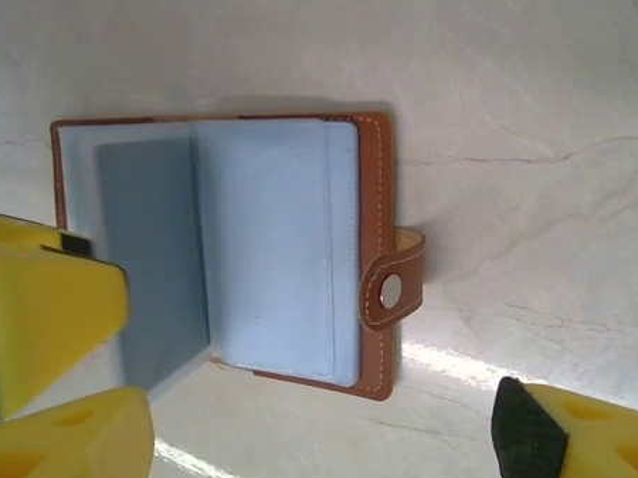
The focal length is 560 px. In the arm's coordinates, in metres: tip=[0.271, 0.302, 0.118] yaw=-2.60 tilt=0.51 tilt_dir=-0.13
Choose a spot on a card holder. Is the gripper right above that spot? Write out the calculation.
Card holder: at (403, 251)
Going straight down, the gripper lands at: (450, 263)
Error right in the image ≈ -0.008 m
Error up in the image ≈ 0.010 m
Image right, in the arm's axes = (cos(yaw), sin(yaw)) = (cos(-2.60), sin(-2.60)) = (-0.857, -0.516)
Image up, in the arm's axes = (-sin(yaw), cos(yaw)) = (0.516, -0.857)
Move = error right × image right + error up × image up = -0.008 × (-0.857, -0.516) + 0.010 × (0.516, -0.857) = (0.012, -0.004) m
Target = tip + move = (0.271, 0.302) + (0.012, -0.004) = (0.283, 0.298) m
Distance to move = √(0.012² + (-0.004)²) = 0.013 m
Lined up (within 0.02 m)? 0.013 < 0.02, so yes
